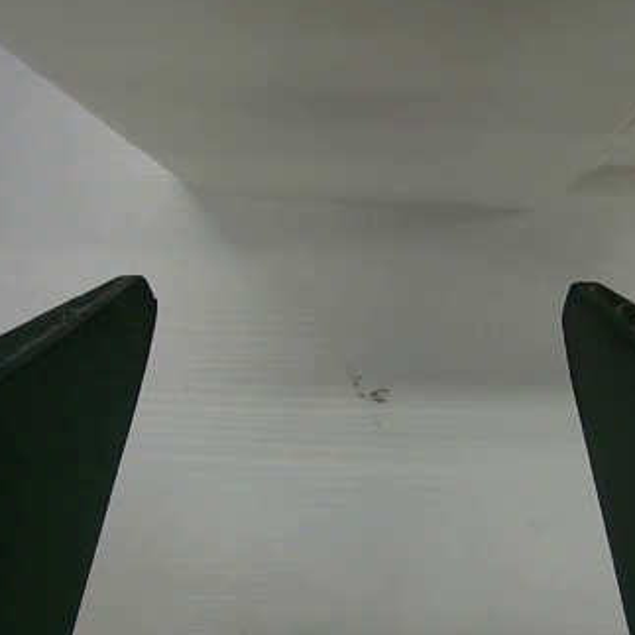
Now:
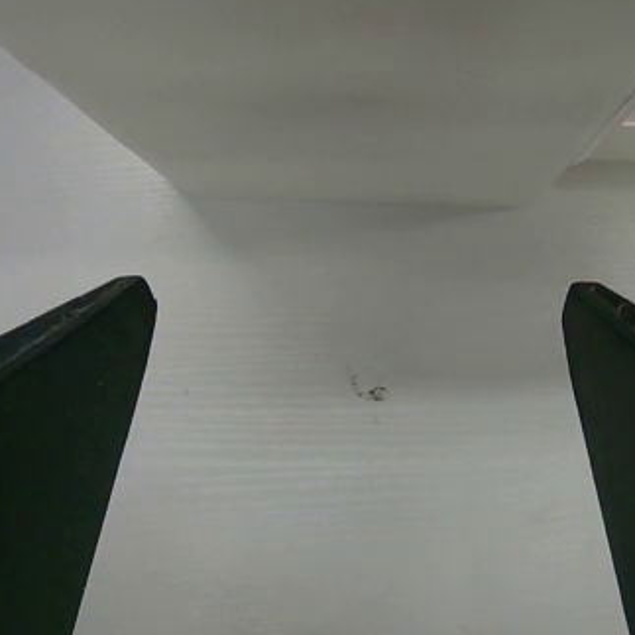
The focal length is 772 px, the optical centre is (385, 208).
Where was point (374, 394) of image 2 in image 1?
[376, 395]
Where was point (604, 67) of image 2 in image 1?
[617, 85]
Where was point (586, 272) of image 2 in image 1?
[592, 274]
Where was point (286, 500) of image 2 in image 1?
[285, 498]
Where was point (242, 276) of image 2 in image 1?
[247, 273]
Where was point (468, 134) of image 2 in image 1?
[477, 143]
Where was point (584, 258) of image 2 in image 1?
[595, 262]
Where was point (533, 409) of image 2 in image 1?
[536, 416]
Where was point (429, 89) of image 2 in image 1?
[437, 100]
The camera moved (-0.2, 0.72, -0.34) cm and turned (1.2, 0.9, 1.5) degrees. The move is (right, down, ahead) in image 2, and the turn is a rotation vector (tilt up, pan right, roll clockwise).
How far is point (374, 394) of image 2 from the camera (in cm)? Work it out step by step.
Match in image 1: (376, 395)
Lens distortion: small
Without the rotation = (376, 395) rotated by (-1.2, -0.9, -1.5) degrees = (369, 413)
Parallax in y = 413 − 394 = 19 px
Pixels from centre = 413 − 208 = 205 px
Depth = (focal length × move down − pixels from centre × move ahead) / parallax = (772 × 0.72 − 205 × (-0.34)) / 19 = (555.84 − (-69.7)) / 19 = 625.54 / 19 = 32.9 cm
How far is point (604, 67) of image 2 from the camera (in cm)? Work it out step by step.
Match in image 1: (617, 85)
Lens distortion: small
Without the rotation = (617, 85) rotated by (-1.2, -0.9, -1.5) degrees = (600, 96)
Parallax in y = 96 − 67 = 29 px
Pixels from centre = 96 − 208 = -112 px
Depth = (focal length × move down − pixels from centre × move ahead) / parallax = (772 × 0.72 − (-112) × (-0.34)) / 29 = (555.84 − 38.08) / 29 = 517.76 / 29 = 17.9 cm
